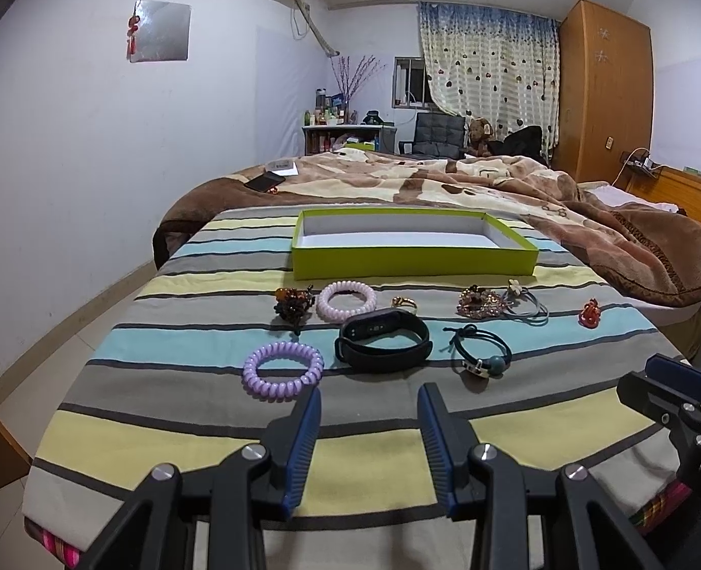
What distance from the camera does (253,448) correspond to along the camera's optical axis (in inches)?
2.90

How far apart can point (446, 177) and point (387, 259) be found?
1.004 meters

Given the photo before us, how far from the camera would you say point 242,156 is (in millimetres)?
1936

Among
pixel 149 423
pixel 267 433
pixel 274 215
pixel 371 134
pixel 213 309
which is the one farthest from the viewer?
pixel 371 134

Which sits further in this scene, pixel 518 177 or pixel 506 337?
pixel 518 177

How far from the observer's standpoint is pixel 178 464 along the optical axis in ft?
0.421

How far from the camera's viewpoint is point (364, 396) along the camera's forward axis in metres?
0.178

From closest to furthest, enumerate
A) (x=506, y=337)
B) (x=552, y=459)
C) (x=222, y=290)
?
(x=552, y=459) < (x=506, y=337) < (x=222, y=290)

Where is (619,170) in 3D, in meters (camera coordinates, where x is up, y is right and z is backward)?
(0.819, 1.745, -1.384)

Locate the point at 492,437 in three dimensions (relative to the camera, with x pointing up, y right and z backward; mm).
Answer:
(-83, 79, -145)

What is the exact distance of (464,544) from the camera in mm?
95

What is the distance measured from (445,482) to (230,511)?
5.4 cm

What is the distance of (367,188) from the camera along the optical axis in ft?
3.190

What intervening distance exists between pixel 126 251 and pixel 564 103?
10.231 ft

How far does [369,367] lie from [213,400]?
0.335ft

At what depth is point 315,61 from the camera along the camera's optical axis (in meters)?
2.382

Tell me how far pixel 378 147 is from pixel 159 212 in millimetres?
1783

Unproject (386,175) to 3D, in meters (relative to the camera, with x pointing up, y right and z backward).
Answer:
(0.411, 0.129, -1.113)

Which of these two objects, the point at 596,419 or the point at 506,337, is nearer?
the point at 596,419

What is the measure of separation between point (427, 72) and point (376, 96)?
55.4 centimetres

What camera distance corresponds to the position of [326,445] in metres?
0.147

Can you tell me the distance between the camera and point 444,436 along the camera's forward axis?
0.081 m

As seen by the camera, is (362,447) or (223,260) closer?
(362,447)
